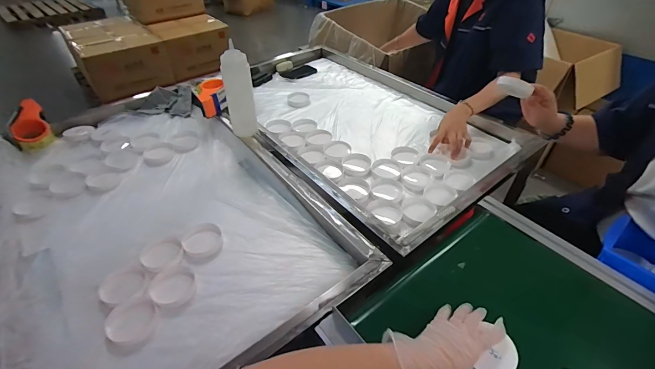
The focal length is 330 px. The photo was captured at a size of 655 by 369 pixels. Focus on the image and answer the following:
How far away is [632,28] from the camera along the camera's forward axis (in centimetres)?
187.0

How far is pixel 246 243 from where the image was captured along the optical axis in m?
0.686

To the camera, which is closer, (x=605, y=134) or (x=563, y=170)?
(x=605, y=134)

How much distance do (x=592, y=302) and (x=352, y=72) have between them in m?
1.094

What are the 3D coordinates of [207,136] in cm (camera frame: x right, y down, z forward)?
(-36.2, -14.4, 98.4)

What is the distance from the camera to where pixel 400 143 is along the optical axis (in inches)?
37.77

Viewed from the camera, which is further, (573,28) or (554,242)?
(573,28)

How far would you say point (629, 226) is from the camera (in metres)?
0.750

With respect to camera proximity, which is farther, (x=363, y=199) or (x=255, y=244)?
(x=363, y=199)

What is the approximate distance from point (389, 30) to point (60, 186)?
174.1 cm

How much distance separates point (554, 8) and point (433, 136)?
1.855m

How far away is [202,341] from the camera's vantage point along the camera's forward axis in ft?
1.727

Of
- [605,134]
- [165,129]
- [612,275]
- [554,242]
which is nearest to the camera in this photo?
[612,275]

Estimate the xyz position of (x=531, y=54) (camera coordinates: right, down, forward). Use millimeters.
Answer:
(629, -399, 1008)

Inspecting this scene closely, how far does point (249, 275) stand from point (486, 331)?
410 millimetres

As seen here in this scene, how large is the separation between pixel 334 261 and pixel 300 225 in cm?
12.4

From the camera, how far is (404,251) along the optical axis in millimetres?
627

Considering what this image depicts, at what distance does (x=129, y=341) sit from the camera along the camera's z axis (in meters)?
0.523

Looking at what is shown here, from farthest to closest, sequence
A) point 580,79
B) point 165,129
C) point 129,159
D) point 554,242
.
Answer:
point 580,79, point 165,129, point 129,159, point 554,242

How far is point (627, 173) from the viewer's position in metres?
0.735

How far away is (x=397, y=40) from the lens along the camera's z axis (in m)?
1.547

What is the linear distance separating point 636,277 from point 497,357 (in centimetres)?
34.7

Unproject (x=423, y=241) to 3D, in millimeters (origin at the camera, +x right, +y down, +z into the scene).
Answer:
(190, 111, 645)
